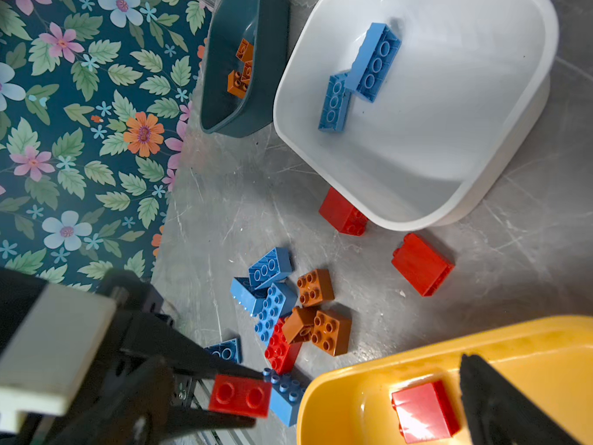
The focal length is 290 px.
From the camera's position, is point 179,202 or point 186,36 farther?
point 186,36

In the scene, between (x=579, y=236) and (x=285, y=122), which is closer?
(x=579, y=236)

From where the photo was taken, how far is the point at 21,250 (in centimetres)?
68.0

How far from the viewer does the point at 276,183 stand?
42.2cm

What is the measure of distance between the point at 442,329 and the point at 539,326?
0.099 meters

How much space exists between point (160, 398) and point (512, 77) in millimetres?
281

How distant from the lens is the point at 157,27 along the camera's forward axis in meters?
0.733

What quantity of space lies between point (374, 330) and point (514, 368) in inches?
4.33

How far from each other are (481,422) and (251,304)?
0.323 metres

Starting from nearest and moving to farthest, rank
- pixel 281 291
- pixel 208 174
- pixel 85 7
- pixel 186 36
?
pixel 281 291
pixel 208 174
pixel 85 7
pixel 186 36

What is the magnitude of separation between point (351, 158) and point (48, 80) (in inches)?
28.04

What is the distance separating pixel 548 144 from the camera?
190mm

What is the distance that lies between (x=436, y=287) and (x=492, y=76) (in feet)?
0.539

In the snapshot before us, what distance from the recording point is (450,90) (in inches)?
9.59

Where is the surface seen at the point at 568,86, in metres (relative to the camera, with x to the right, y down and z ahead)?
(0.186, -0.088, 0.184)

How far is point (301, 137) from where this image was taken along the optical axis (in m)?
0.324

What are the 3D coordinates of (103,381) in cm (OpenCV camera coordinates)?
(-10.1, 7.7, 16.5)

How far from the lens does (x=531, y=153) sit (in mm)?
197

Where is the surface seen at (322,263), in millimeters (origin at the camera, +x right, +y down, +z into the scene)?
(32, 42, 335)

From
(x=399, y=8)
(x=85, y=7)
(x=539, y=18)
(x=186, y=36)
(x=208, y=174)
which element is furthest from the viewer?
(x=186, y=36)

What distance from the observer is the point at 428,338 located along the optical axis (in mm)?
238

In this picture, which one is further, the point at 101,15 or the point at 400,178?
the point at 101,15

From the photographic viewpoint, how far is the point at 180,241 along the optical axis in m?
0.665
